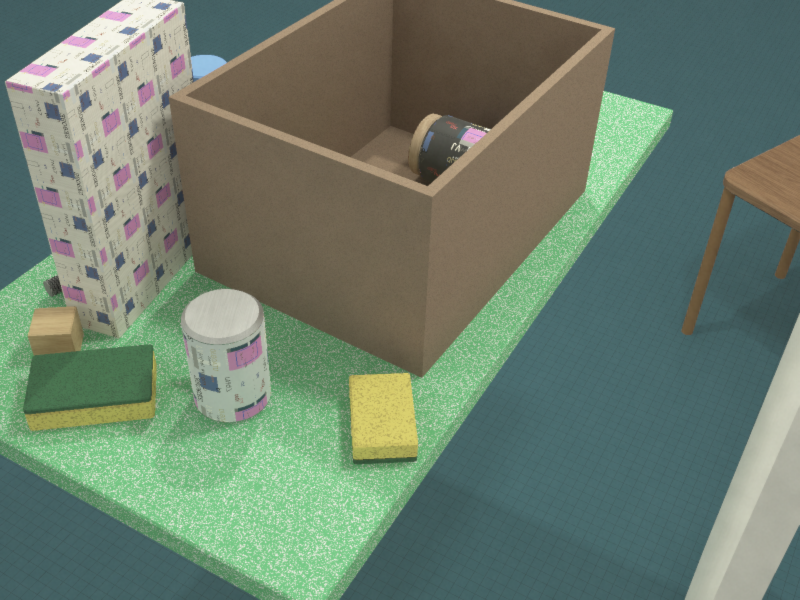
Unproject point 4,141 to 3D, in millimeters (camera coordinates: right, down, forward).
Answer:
(-1234, -494, 2949)

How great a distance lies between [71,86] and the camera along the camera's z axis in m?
0.805

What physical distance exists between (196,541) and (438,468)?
1.256 meters

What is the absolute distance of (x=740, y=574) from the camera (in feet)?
1.522

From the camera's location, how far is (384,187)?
32.64 inches

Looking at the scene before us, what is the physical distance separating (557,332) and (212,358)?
1612 millimetres

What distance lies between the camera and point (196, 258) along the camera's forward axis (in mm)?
1049

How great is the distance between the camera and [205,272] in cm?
105.5

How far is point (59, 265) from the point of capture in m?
0.939

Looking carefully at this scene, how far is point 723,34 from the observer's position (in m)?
3.655

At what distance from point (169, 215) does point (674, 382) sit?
1534 millimetres

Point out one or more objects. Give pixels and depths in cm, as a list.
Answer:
- box (109, 158): 88.2 cm
- sponge (382, 419): 87.0 cm

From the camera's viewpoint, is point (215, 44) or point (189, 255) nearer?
point (189, 255)

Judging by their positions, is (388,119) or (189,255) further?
(388,119)

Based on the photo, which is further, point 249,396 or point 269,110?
point 269,110

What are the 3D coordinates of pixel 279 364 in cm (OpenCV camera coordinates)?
(-12.2, 6.5, 95.8)

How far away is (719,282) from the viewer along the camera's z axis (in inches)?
98.93

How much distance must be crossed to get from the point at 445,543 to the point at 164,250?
1.064 m
